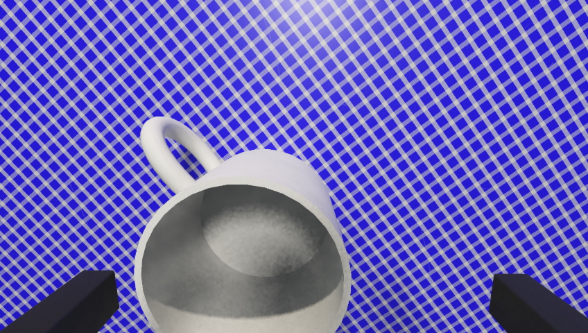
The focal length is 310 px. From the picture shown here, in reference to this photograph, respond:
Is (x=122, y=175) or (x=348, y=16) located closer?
(x=348, y=16)

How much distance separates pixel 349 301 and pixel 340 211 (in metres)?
0.066

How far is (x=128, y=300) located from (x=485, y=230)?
0.825ft

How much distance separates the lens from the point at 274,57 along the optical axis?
18.6 centimetres

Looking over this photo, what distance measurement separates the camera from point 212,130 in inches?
7.69

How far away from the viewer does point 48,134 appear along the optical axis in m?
0.199

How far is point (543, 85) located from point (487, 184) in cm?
6.7

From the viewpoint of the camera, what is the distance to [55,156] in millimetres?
201

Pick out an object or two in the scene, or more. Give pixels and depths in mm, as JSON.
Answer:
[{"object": "mug", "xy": [239, 243], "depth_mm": 205}]

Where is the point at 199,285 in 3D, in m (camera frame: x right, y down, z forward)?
(-0.053, 0.067, 0.172)

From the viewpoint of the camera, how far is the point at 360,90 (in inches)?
7.40

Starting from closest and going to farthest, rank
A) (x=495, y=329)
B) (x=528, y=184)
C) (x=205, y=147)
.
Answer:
(x=205, y=147), (x=528, y=184), (x=495, y=329)

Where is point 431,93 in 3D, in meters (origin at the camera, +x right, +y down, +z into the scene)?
(0.084, -0.045, 0.187)

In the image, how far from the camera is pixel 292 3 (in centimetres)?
18.0

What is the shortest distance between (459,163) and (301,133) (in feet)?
0.334

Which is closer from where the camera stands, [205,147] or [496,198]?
[205,147]

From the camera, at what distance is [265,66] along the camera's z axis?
18.7 cm

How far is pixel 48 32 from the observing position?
0.612 ft
